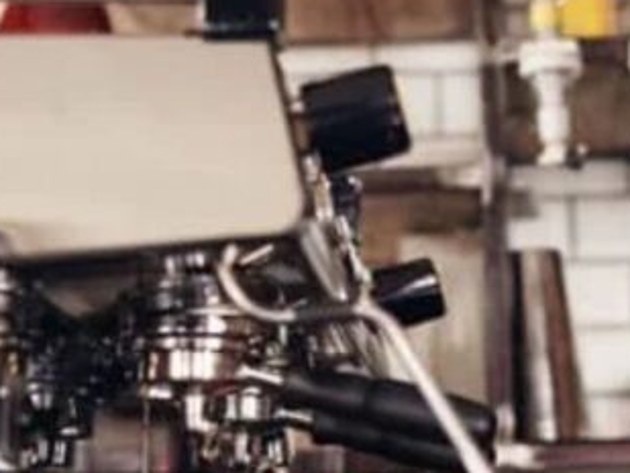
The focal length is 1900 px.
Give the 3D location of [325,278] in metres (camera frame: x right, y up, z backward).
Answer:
(0.01, -0.02, -1.07)

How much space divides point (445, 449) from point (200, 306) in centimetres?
22

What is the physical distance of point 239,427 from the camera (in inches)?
48.2

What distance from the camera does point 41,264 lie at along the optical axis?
3.33 feet

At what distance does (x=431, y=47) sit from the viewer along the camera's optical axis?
309 cm

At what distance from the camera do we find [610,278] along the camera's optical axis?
303 cm

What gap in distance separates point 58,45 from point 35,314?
0.16 meters

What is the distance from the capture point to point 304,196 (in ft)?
3.26

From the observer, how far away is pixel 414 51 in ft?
10.1

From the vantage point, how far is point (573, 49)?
2584 mm

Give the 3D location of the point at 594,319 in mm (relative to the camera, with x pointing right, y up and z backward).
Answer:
(447, -133, -3019)

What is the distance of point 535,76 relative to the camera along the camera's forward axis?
2599 mm

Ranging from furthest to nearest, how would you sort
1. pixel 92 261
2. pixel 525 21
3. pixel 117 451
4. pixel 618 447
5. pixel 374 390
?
1. pixel 525 21
2. pixel 618 447
3. pixel 117 451
4. pixel 374 390
5. pixel 92 261

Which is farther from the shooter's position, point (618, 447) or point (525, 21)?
point (525, 21)

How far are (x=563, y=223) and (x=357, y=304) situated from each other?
201 centimetres

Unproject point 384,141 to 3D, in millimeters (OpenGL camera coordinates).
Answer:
(43, 59, -1177)

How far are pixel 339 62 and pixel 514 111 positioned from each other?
0.35m

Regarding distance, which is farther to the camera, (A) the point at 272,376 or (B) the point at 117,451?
(B) the point at 117,451

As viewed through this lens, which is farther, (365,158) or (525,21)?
(525,21)

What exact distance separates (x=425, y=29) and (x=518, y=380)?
2.20 feet

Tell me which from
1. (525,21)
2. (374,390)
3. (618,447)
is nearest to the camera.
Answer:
(374,390)

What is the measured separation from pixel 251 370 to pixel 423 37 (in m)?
1.98

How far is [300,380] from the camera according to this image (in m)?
1.21
